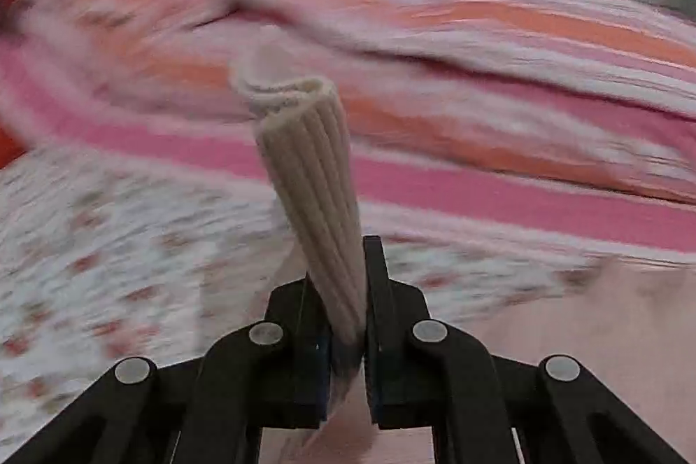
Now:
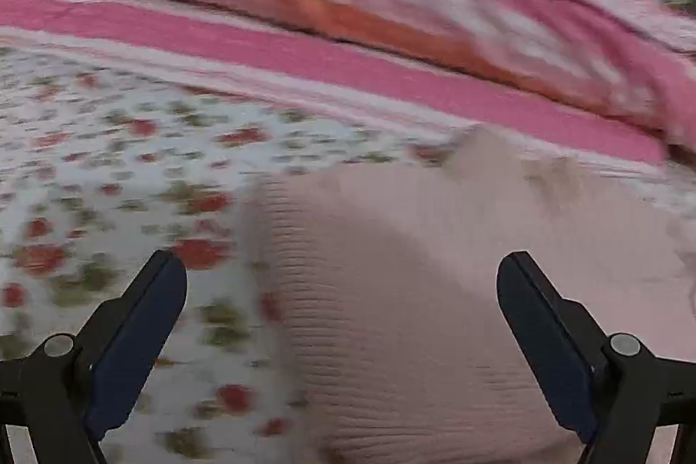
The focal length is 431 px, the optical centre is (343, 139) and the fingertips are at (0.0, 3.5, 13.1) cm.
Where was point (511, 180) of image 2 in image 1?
[629, 304]
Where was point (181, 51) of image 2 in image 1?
[366, 196]
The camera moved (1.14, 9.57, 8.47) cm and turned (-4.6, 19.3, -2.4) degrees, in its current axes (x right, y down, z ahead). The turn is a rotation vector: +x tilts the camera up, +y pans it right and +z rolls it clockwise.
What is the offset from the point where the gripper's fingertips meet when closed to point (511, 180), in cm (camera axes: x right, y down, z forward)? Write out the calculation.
Match in image 1: (629, 304)
Lens distortion: too large to triangulate
Depth ≈ 28.4 cm
Right of the camera ≈ 11.8 cm
Down from the camera ≈ 2.8 cm
From the fingertips = (right, down, depth) - fingertips = (11.8, 2.8, 28.4) - (0.0, 3.5, 13.1) = (11.8, -0.7, 15.3) cm
Between the fingers? no
